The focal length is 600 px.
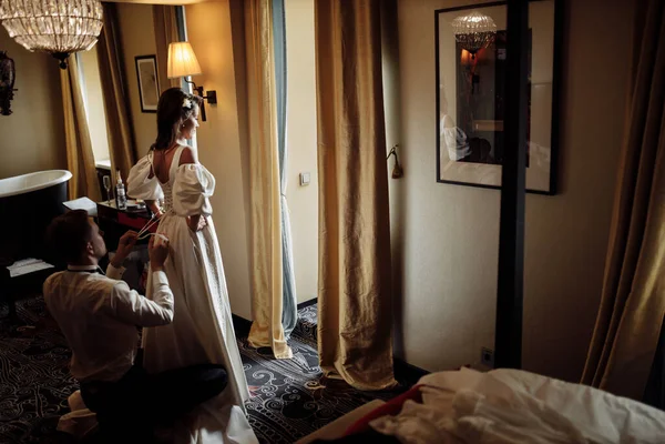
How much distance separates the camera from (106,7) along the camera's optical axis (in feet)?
17.8

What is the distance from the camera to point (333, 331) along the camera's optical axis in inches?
138

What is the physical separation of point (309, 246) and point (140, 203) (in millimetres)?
1472

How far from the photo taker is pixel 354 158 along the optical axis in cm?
312

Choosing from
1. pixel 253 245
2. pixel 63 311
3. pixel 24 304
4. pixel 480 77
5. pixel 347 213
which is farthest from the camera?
pixel 24 304

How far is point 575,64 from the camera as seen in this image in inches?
92.6

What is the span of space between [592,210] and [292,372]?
1.98 meters

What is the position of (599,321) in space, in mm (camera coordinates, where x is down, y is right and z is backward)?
(368, 988, -2232)

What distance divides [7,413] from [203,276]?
141 centimetres

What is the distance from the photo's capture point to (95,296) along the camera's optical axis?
7.07 ft

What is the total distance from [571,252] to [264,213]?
6.35ft

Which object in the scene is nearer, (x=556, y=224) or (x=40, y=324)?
(x=556, y=224)

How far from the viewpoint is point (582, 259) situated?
246 cm

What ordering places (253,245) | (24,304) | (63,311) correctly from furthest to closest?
(24,304)
(253,245)
(63,311)

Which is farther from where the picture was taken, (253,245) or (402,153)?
(253,245)

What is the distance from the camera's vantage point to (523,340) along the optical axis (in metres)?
2.74

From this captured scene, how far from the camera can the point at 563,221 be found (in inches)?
98.4

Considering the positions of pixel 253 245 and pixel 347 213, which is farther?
pixel 253 245

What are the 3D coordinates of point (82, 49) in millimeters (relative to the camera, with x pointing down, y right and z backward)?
(-905, -1313, -3162)

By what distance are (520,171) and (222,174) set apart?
2.64 m

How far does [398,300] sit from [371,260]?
338 millimetres

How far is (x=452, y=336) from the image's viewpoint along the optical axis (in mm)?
3094

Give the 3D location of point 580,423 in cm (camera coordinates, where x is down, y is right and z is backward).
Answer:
(48, 60, -145)
